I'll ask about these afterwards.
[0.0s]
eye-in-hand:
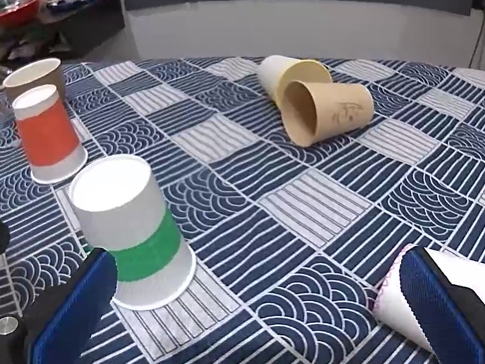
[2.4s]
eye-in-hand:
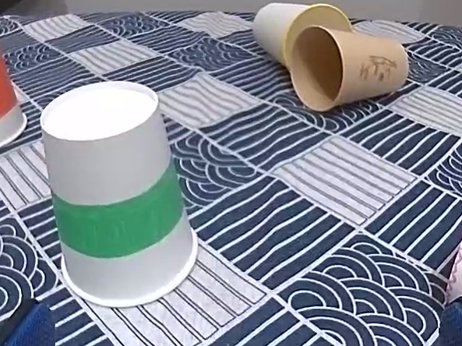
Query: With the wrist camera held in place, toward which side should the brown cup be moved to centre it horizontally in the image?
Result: left
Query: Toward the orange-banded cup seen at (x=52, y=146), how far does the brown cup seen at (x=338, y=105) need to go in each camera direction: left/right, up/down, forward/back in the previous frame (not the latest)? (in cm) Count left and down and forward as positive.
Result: [+29.8, +4.2, -2.4]
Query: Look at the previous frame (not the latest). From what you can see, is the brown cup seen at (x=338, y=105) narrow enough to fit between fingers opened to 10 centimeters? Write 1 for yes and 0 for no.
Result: 1
